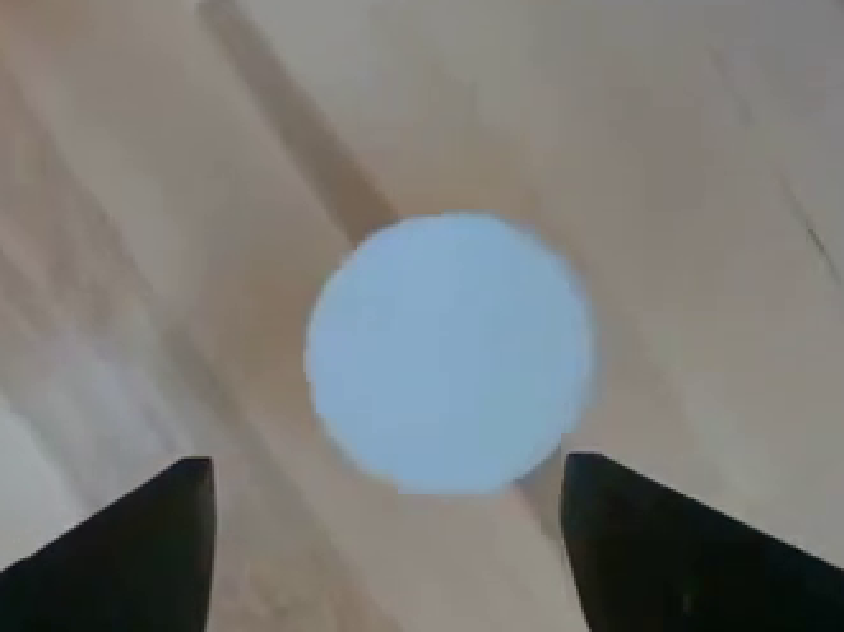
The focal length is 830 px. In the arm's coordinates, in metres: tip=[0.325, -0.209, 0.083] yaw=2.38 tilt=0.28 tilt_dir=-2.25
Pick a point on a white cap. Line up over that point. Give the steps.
White cap: at (450, 355)
Going straight down, the gripper lands at: (389, 457)
Offset right in the picture: about 0.010 m
Offset up in the picture: about 0.017 m
Picture right, in the arm's axes = (cos(yaw), sin(yaw)) = (cos(2.38), sin(2.38)) = (-0.724, 0.690)
Picture up, in the arm's axes = (-sin(yaw), cos(yaw)) = (-0.690, -0.724)
Move = offset right * picture right + offset up * picture up = 0.010 * (-0.724, 0.690) + 0.017 * (-0.690, -0.724) = (-0.019, -0.005) m
New position = tip + move = (0.325, -0.209) + (-0.019, -0.005) = (0.306, -0.214) m
Distance to move = sqrt((-0.019)^2 + (-0.005)^2) = 0.01965 m
Lined up already (within 0.02 m)? 0.01965 < 0.02, so yes
